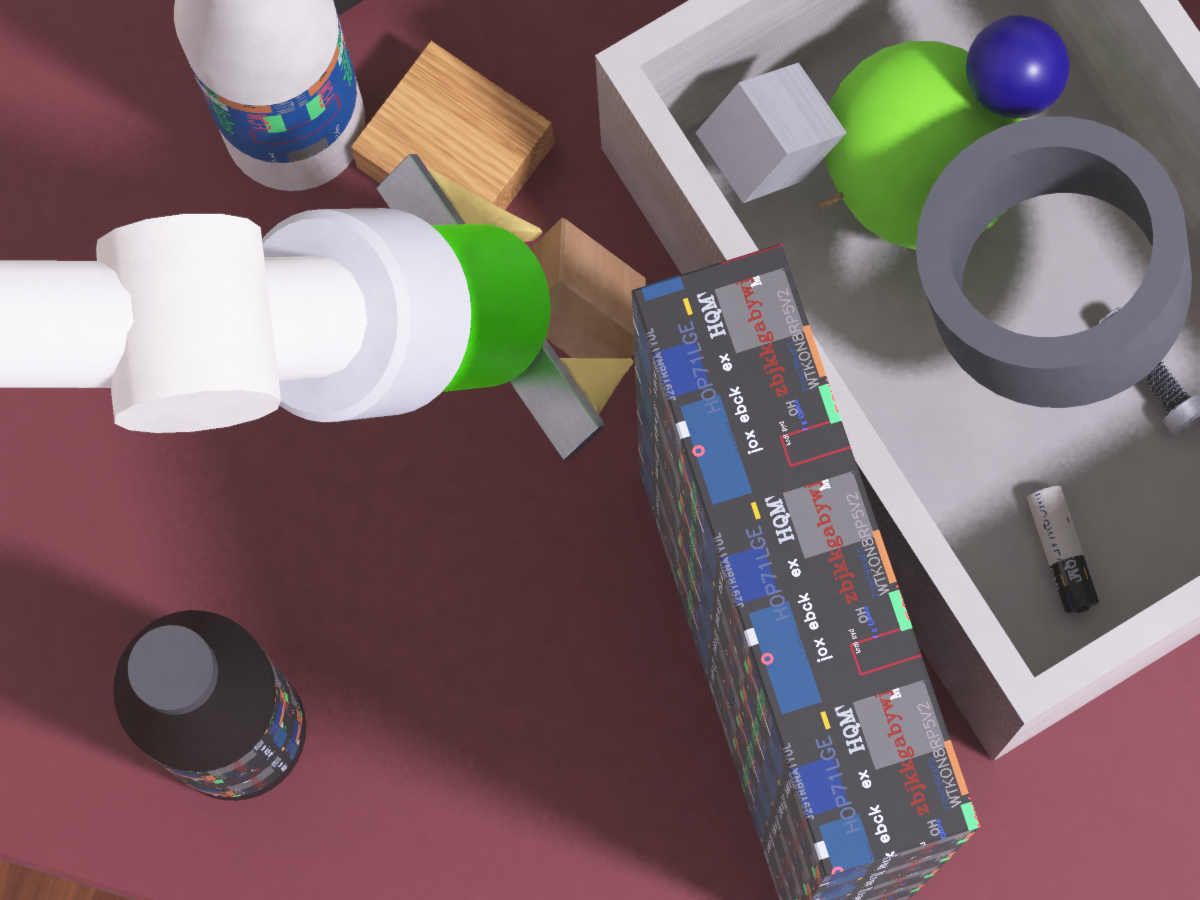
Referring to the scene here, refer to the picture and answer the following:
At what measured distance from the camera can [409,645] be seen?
1.332 m

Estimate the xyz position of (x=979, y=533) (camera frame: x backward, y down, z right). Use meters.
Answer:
(-1.334, 0.034, 0.153)

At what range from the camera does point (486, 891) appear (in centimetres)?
131.1

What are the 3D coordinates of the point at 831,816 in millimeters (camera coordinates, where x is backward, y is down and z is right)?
(-1020, 113, 72)

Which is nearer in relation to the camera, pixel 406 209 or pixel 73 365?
pixel 73 365

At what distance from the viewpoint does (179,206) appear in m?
1.373

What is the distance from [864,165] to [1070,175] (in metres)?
0.082

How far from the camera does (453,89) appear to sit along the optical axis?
1350 millimetres

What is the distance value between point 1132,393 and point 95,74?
0.451 m

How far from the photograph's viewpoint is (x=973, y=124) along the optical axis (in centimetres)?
128.6

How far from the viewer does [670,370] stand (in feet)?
3.447

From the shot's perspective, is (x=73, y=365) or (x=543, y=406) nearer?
(x=73, y=365)

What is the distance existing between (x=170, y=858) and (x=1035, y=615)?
0.360 m

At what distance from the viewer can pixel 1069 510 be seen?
1335 millimetres

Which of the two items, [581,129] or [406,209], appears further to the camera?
[581,129]

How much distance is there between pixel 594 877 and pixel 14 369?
1.258 feet

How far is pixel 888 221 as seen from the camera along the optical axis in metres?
1.304
